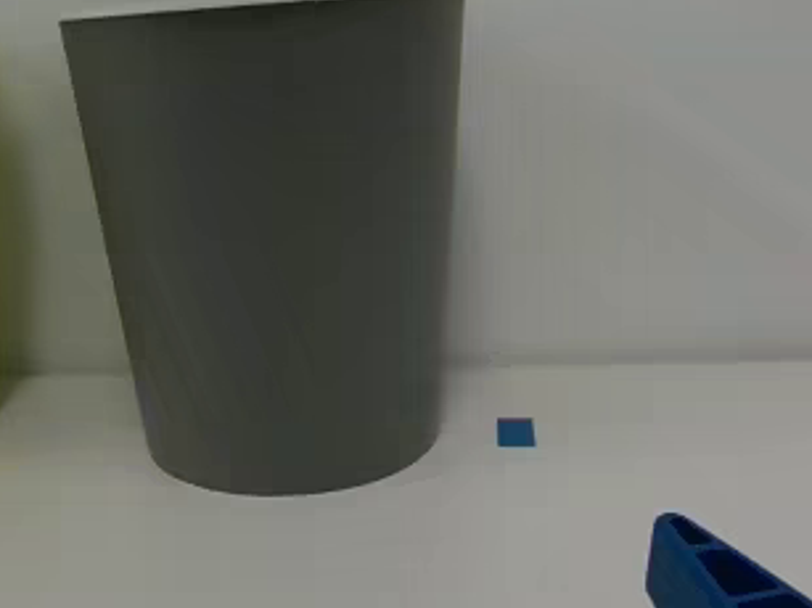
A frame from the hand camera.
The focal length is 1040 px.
Operator: Based on the image, is the gray bin @ [279, 233] more than 300 mm across? Answer yes or no.
Robot: no
Operator: Without touching the camera, which way should the gray bin @ [279, 233] be moved sideways so that it's centred horizontally in the frame?
Robot: right
